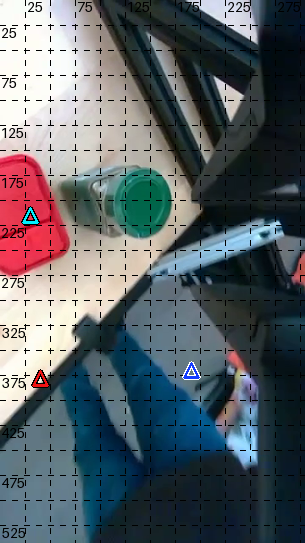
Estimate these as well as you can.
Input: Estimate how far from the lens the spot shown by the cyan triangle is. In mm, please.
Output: approx. 162 mm
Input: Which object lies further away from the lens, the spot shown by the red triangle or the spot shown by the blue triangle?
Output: the spot shown by the blue triangle
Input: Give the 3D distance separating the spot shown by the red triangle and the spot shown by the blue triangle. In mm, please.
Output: approx. 1505 mm
